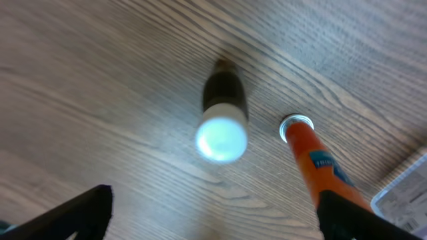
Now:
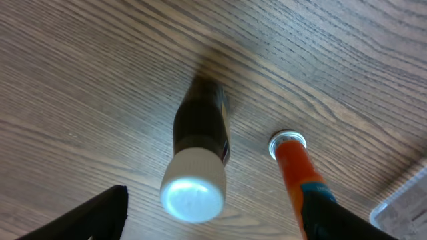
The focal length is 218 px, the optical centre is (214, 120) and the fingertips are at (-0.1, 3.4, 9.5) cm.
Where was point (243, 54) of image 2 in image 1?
[261, 42]
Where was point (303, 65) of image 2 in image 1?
[314, 54]
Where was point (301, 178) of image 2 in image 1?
[309, 148]
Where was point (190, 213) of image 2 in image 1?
[219, 148]
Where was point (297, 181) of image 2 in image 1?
[306, 150]
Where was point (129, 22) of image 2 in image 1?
[165, 10]
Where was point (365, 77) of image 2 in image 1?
[369, 67]
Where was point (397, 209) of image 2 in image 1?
[397, 193]
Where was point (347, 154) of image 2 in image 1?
[351, 140]
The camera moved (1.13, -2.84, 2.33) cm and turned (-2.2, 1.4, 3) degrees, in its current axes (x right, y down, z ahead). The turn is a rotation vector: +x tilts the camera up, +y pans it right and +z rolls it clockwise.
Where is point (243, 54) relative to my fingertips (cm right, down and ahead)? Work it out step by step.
In image 1: (261, 42)
Lens distortion: small
With the camera's turn undone = (261, 42) rotated by (2.2, -1.4, -3) degrees = (252, 31)
Shift in y = 31 − 54 = -23 px
Pixels from centre = 31 − 120 = -89 px
Depth = (focal length × move down − pixels from centre × move ahead) / shift = (218 × (-2.84) − (-89) × 2.33) / (-23) = (-619.12 − (-207.37)) / (-23) = -411.75 / (-23) = 17.9 cm
Right of the camera = (x − centre x) × depth / focal length = (243 − 214) × 17.9 / 218 = 2.4 cm
Down from the camera = (y − centre y) × depth / focal length = (54 − 120) × 17.9 / 218 = -5.4 cm
Offset = (right, down, depth) − fingertips = (2.4, -5.4, 17.9) − (-0.1, 3.4, 9.5) = (2.5, -8.8, 8.4) cm
Between the fingers? no
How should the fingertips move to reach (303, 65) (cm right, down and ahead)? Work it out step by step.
In image 1: (314, 54)
Lens distortion: small
With the camera's turn undone = (314, 54) rotated by (2.2, -1.4, -3) degrees = (305, 40)
Shift in y = 40 − 65 = -25 px
Pixels from centre = 40 − 120 = -80 px
Depth = (focal length × move down − pixels from centre × move ahead) / shift = (218 × (-2.84) − (-80) × 2.33) / (-25) = (-619.12 − (-186.4)) / (-25) = -432.72 / (-25) = 17.3 cm
Right of the camera = (x − centre x) × depth / focal length = (303 − 214) × 17.3 / 218 = 7.1 cm
Down from the camera = (y − centre y) × depth / focal length = (65 − 120) × 17.3 / 218 = -4.4 cm
Offset = (right, down, depth) − fingertips = (7.1, -4.4, 17.3) − (-0.1, 3.4, 9.5) = (7.2, -7.8, 7.8) cm
Between the fingers? no
